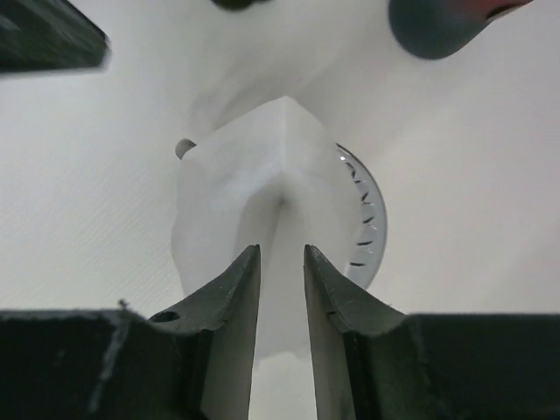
From the lens, the spot at (380, 122) is about 0.345 m away.
The range from the camera to the spot at (50, 70) is 0.102 m.
The spot at (90, 217) lies at roughly 0.318 m from the camera.
From the camera's viewpoint, the farther of the spot at (34, 285) and the spot at (188, 319) is the spot at (34, 285).
Judging by eye, the spot at (461, 173) is 0.367 m from the camera.
Looking through the camera, the spot at (117, 48) is about 0.300 m away.
